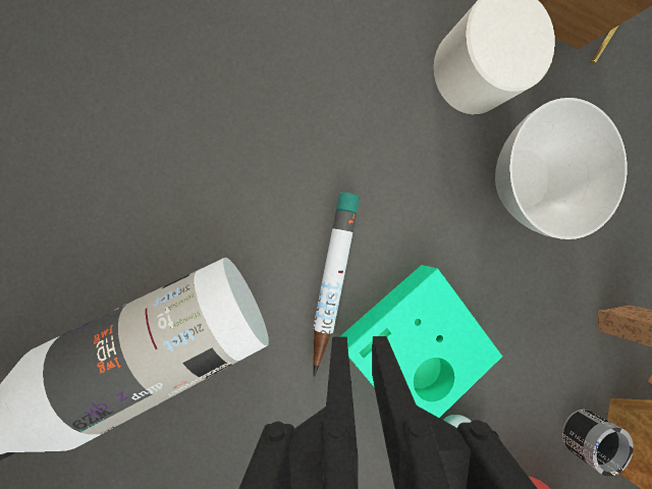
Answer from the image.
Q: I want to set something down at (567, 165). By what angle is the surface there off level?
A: 51°.
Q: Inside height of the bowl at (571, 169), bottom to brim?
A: 34 mm.
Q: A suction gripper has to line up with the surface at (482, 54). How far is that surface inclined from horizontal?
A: 0°.
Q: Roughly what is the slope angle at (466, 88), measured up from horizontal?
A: 90°.
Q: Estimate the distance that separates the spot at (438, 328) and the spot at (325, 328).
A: 71 mm.
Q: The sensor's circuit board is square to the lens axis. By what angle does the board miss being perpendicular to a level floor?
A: 79°.
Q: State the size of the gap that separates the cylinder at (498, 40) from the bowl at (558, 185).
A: 13 mm.
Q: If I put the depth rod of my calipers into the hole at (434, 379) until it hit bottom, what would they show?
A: 16 mm.
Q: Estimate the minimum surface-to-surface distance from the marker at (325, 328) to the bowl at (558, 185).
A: 86 mm.
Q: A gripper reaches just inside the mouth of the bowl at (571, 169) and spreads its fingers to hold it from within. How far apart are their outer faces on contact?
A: 81 mm.
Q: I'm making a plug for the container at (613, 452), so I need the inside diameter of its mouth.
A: 29 mm.
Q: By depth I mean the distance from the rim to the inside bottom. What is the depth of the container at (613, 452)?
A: 20 mm.
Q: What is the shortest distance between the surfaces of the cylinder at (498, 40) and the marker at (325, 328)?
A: 92 mm.
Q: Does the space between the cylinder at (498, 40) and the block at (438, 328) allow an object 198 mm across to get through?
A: No.
